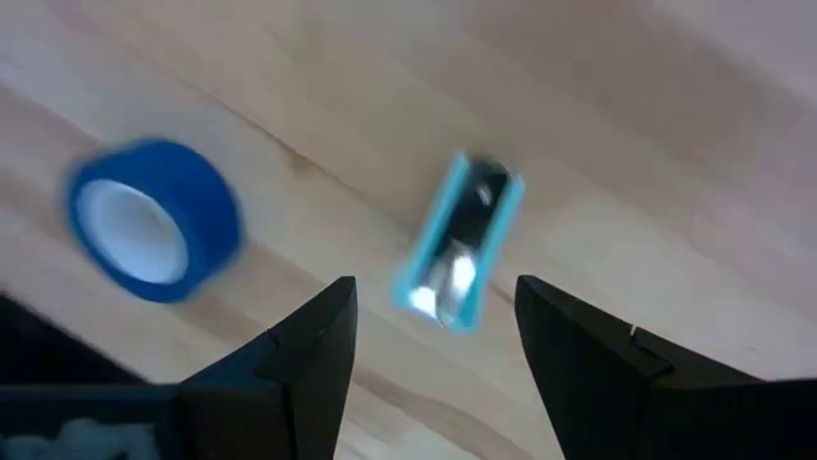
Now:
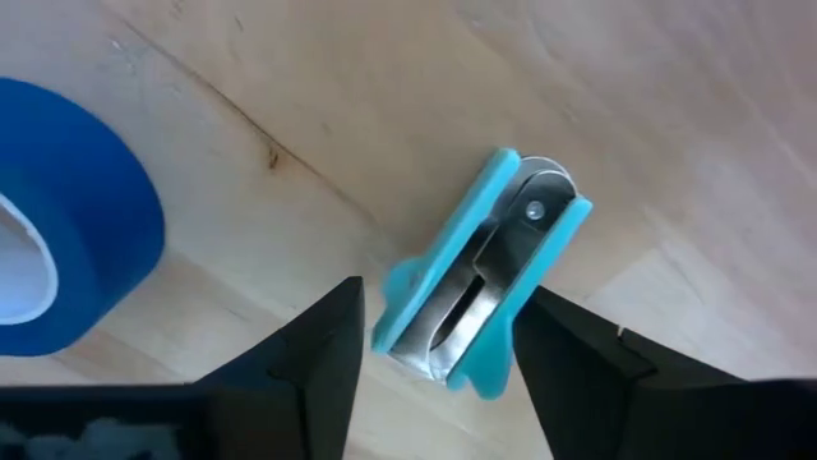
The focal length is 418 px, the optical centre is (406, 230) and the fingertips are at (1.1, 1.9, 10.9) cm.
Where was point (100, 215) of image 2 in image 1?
[203, 215]
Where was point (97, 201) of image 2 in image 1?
[201, 206]
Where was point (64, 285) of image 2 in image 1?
[191, 262]
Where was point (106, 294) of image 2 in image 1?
[209, 266]
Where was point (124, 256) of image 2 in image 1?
[219, 240]
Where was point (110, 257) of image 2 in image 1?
[211, 241]
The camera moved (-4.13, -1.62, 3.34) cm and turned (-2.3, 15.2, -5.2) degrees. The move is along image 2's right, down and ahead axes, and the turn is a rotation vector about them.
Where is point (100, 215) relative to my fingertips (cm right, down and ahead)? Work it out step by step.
Same point in image 1: (203, 215)
Lens distortion: small
Corrected for the turn = (203, 215) rotated by (2.3, -15.2, 5.2) degrees = (44, 166)
Disparity in x = 44 - 100 = -56 px
Pixels from centre = 44 - 406 = -362 px
Depth = (focal length * move right - pixels from centre * move ahead) / disparity = (418 * (-4.13) - (-362) * 3.34) / (-56) = (-1726.34 - (-1209.08)) / (-56) = -517.26 / (-56) = 9.2 cm
Right of the camera = (x - centre x) * depth / focal length = (100 - 406) * 9.2 / 418 = -6.7 cm
Down from the camera = (y - centre y) * depth / focal length = (215 - 230) * 9.2 / 418 = -0.3 cm
Offset = (right, down, depth) - fingertips = (-6.7, -0.3, 9.2) - (1.1, 1.9, 10.9) = (-7.8, -2.2, -1.7) cm
Between the fingers? no
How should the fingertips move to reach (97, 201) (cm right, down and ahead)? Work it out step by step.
Same point in image 1: (201, 206)
Lens distortion: small
Corrected for the turn = (201, 206) rotated by (2.3, -15.2, 5.2) degrees = (42, 155)
Disparity in x = 42 - 97 = -55 px
Pixels from centre = 42 - 406 = -364 px
Depth = (focal length * move right - pixels from centre * move ahead) / disparity = (418 * (-4.13) - (-364) * 3.34) / (-55) = (-1726.34 - (-1215.76)) / (-55) = -510.58 / (-55) = 9.3 cm
Right of the camera: about -7.0 cm
Down from the camera: about -0.6 cm
Offset = (right, down, depth) - fingertips = (-7.0, -0.6, 9.3) - (1.1, 1.9, 10.9) = (-8.1, -2.5, -1.6) cm
Between the fingers? no
